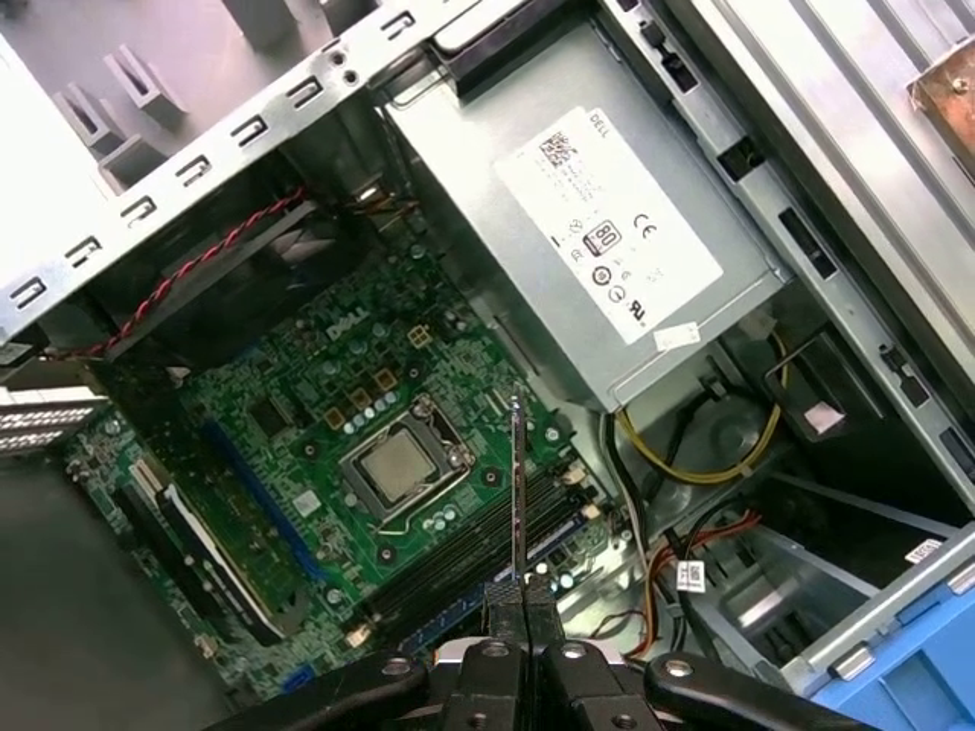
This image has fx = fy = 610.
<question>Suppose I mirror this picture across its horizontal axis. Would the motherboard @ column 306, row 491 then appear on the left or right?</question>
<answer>Left.</answer>
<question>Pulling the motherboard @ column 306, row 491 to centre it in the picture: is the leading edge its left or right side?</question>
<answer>Right.</answer>
